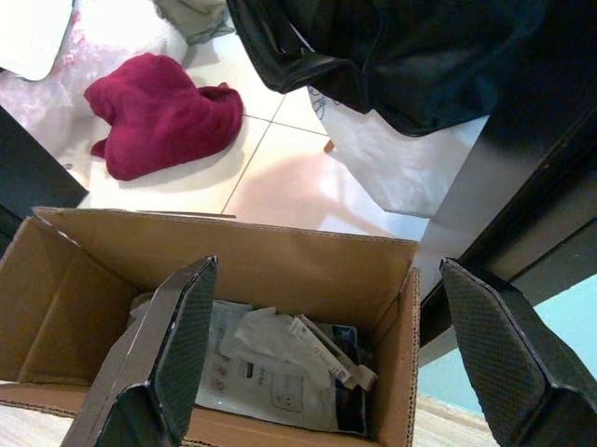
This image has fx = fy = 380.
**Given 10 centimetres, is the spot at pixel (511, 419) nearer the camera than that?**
yes

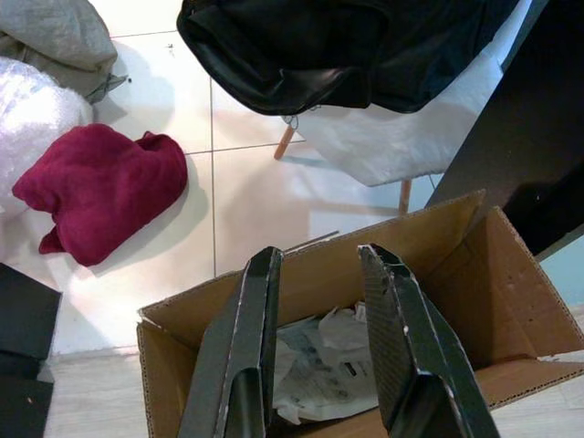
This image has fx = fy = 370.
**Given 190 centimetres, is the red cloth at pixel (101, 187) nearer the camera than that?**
yes

